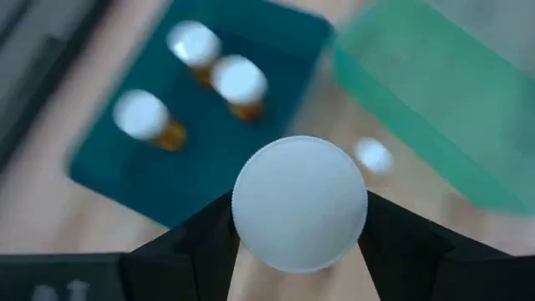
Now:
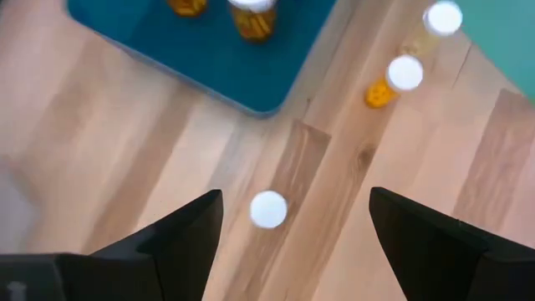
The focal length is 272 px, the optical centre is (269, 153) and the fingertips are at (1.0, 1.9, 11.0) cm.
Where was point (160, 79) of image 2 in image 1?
[138, 223]
